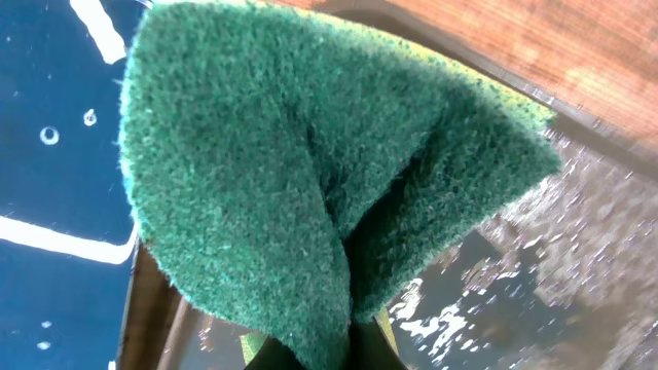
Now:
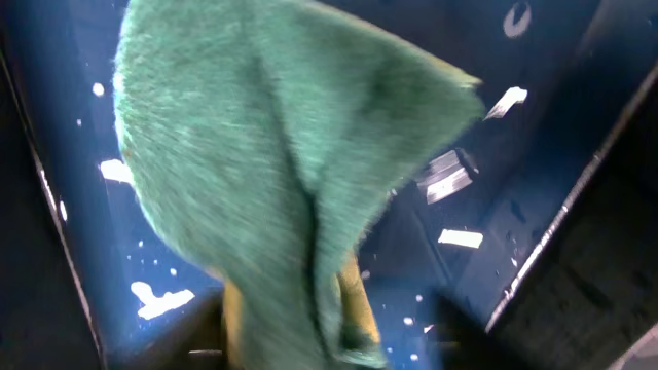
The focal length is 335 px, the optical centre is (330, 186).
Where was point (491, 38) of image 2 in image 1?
[37, 141]
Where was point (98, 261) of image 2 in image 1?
out of view
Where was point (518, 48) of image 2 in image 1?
[58, 149]
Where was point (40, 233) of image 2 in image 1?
out of view
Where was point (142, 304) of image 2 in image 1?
out of view
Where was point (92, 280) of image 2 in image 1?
out of view
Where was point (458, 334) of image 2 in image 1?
on the gripper
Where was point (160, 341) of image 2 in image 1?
on the gripper
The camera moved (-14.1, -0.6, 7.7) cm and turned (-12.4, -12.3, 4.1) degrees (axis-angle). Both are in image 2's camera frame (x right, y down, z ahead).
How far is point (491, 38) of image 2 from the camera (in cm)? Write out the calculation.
Same point in image 1: (37, 141)
Lens distortion: small
Corrected for the turn = (37, 141) rotated by (12.4, 12.3, -4.1) degrees = (132, 93)
Disparity in x = 132 - 491 = -359 px
Pixels from centre = 132 - 330 = -198 px
Depth = (focal length * move right - pixels from centre * move ahead) / disparity = (335 * (-14.1) - (-198) * 7.7) / (-359) = (-4723.5 - (-1524.6)) / (-359) = -3198.9 / (-359) = 8.9 cm
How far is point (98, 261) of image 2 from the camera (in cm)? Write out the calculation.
Same point in image 1: out of view, so can't triangulate
Depth by eye ~ 11.9 cm
